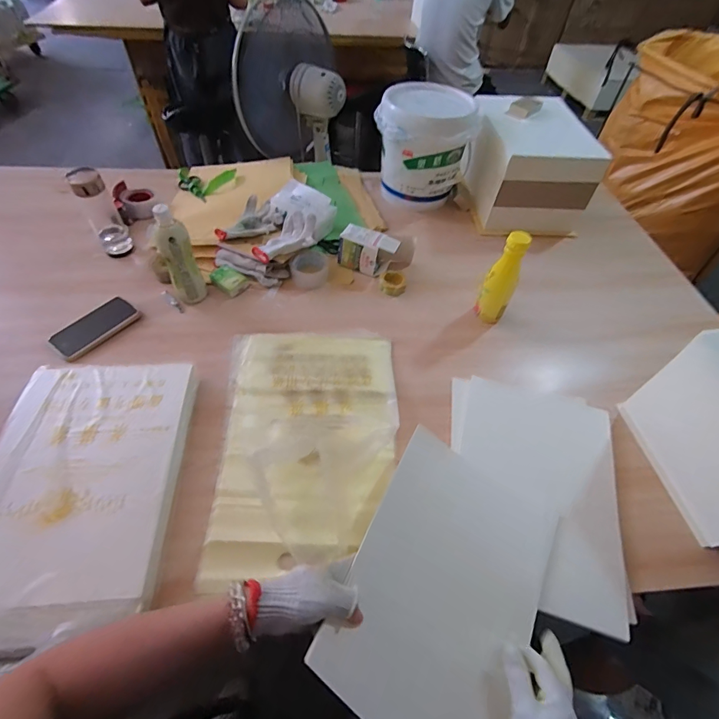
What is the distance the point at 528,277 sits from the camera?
0.963 m

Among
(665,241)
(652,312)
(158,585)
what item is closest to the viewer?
(158,585)

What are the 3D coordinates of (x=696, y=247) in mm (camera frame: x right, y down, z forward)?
(1401, -466, 1617)

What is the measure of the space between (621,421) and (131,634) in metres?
0.804

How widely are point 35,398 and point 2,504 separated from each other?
18.3 cm

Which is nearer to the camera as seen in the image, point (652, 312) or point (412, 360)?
point (412, 360)

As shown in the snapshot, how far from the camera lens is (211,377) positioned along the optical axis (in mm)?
762

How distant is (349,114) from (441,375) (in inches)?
82.41

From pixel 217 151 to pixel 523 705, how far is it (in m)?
2.462

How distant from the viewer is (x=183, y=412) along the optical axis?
0.666 m

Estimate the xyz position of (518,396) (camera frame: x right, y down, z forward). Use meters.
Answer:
(0.311, 0.072, 0.762)

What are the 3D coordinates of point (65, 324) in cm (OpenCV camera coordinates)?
(-61.3, -7.3, 81.1)

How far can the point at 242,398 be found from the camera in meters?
0.721

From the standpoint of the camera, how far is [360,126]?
91.05 inches

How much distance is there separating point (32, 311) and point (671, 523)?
127.8 cm

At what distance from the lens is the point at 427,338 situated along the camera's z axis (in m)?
0.827

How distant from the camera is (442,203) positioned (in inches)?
44.99

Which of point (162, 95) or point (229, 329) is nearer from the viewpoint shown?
point (229, 329)

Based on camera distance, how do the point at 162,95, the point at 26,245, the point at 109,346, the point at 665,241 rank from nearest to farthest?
the point at 109,346 → the point at 26,245 → the point at 665,241 → the point at 162,95

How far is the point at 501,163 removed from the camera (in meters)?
0.952

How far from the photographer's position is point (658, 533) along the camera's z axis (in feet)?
1.981

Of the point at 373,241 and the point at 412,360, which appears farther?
the point at 373,241

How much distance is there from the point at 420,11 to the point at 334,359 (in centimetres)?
197.9
